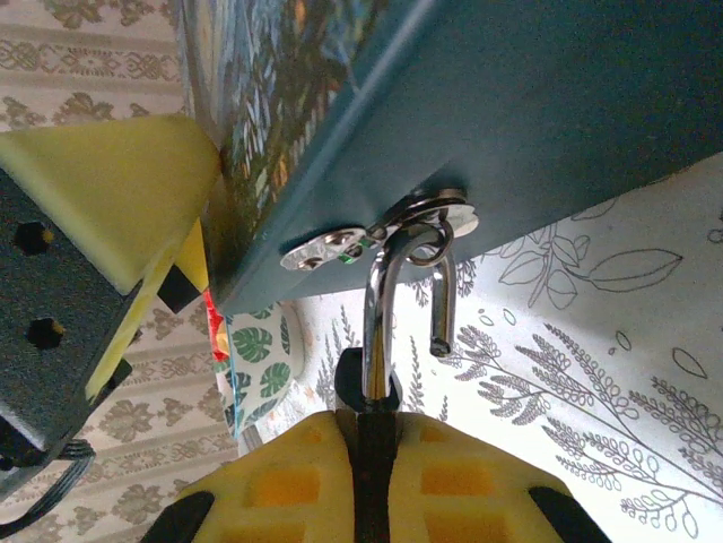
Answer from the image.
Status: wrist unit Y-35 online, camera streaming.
Tell me how far it is between point column 336, row 408 and point column 628, row 365. In centimeters, please. Answer: approximately 6.4 cm
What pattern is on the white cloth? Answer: Line-drawn leaves and sprigs
What's the 3D distance point column 374, row 438 to the hasp @ column 339, row 247? In centimeters, please. Answer: approximately 3.4 cm
What is the distance between the camera and the hasp @ column 339, row 247? In centimeters, please. Answer: approximately 8.0 cm
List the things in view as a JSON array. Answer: ["dark teal box", "metal latch", "open padlock shackle", "yellow and black gripper", "leaf-print tablecloth", "patterned wallpaper or fabric", "white item with green leaf print", "black cable"]
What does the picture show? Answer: A yellow and black gripper is at an open padlock shackle hanging from a metal latch on a dark teal box, over a cloth printed with leaves.
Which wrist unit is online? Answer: Y-35
